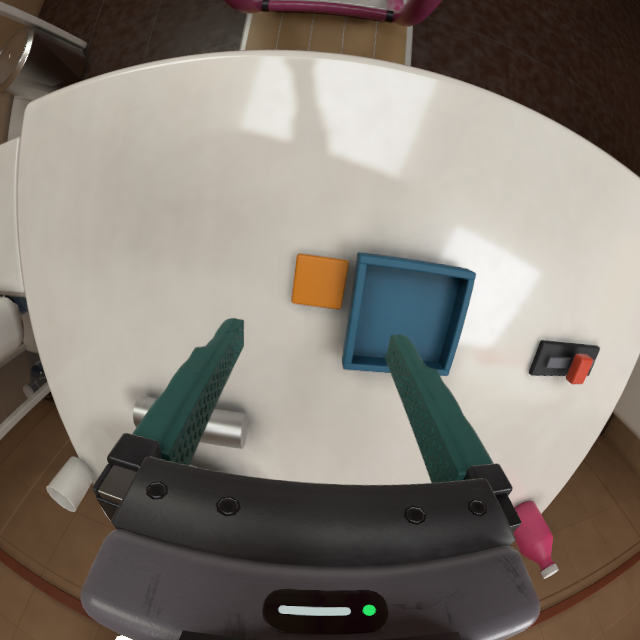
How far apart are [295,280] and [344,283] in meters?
0.047

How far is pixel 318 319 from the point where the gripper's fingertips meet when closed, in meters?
0.142

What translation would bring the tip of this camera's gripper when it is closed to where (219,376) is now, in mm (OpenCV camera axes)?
(-39, 12, -50)

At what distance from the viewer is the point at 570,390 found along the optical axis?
355 millimetres

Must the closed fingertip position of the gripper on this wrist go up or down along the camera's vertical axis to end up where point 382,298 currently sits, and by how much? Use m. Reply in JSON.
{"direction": "up", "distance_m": 0.032}

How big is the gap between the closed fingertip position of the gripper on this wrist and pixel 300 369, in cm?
17.0

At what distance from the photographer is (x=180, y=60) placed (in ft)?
0.677

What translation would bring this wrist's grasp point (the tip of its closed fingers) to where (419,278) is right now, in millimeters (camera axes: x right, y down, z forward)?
(99, -52, 116)

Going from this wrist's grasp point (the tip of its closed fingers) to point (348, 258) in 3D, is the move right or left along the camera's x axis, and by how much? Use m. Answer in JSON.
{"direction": "right", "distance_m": 0.029}

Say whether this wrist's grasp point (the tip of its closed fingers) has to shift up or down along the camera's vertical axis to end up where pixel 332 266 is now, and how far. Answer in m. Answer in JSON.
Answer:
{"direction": "up", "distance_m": 0.061}

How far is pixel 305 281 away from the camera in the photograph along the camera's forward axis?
0.287 m

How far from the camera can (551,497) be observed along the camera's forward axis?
474 mm

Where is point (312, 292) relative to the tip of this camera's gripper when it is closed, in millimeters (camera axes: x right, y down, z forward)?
(-5, -38, 123)

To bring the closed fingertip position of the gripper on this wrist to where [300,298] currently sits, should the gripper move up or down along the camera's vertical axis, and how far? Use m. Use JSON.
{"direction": "up", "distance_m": 0.032}

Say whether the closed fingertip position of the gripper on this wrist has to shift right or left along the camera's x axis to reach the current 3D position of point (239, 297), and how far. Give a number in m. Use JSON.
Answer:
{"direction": "left", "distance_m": 0.080}

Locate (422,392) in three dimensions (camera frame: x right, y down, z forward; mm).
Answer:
(40, 29, 113)

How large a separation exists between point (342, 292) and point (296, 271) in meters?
0.048

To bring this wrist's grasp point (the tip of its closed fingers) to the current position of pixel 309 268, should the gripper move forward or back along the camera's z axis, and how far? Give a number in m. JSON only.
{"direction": "forward", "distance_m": 0.114}

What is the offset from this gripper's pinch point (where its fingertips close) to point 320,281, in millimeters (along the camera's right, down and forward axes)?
(2, -48, 119)

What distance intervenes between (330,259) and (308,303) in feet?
0.157
